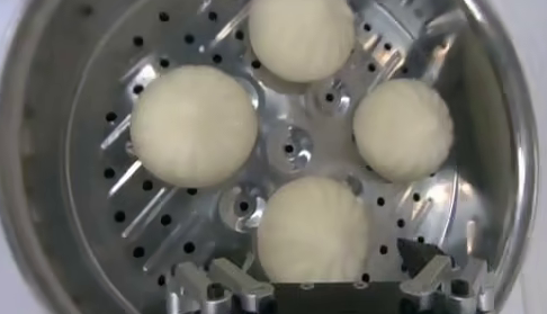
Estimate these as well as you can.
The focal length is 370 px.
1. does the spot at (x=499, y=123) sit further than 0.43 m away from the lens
No.
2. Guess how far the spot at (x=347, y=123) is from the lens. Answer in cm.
The camera is separated from the spot at (x=347, y=123) by 27.4 cm.
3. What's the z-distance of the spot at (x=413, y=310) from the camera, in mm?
The spot at (x=413, y=310) is at a depth of 145 mm.
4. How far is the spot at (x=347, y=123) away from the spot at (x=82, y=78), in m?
The real-world distance between the spot at (x=347, y=123) and the spot at (x=82, y=78) is approximately 0.173 m.
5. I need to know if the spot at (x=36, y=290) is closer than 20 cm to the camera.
Yes.
